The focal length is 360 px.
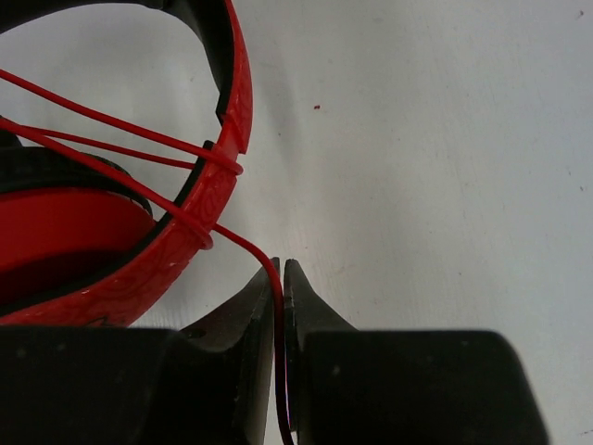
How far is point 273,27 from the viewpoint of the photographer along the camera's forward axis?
0.881ft

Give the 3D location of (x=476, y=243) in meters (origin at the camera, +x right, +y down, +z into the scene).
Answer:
(0.132, 0.011, 0.266)

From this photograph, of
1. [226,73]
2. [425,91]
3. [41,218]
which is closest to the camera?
[41,218]

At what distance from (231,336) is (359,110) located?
23.2 cm

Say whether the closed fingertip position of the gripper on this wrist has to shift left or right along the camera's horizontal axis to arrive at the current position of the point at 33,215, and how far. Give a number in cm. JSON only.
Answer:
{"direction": "left", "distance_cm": 6.5}

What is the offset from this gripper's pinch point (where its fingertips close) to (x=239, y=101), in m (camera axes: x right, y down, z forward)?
(-0.015, -0.063, -0.016)

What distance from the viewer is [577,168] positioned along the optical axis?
11.13 inches

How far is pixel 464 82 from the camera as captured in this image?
0.281 m

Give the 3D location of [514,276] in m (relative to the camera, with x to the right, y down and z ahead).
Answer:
(0.161, 0.036, 0.266)

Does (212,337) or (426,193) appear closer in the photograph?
(212,337)

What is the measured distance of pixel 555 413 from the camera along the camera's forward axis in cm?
25.7

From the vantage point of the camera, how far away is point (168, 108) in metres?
0.253

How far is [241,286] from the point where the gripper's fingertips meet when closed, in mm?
102

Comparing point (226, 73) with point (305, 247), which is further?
point (305, 247)

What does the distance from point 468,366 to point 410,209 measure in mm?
242

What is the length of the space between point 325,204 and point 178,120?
0.119 m

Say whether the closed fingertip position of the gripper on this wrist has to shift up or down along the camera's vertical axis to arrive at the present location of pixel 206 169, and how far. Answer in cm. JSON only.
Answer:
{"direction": "up", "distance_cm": 3.6}

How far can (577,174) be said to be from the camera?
0.282 meters

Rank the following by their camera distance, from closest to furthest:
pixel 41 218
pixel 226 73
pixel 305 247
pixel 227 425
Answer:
1. pixel 227 425
2. pixel 41 218
3. pixel 226 73
4. pixel 305 247

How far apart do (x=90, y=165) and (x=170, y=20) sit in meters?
0.203

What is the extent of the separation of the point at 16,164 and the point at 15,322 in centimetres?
4.2

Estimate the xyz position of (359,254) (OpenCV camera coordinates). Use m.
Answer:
(0.044, 0.019, 0.255)

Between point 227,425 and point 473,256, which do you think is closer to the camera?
point 227,425

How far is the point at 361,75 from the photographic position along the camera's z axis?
272 mm

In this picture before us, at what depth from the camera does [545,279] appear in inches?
10.57

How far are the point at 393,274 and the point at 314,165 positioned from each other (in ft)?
0.313

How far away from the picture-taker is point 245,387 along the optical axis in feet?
0.220
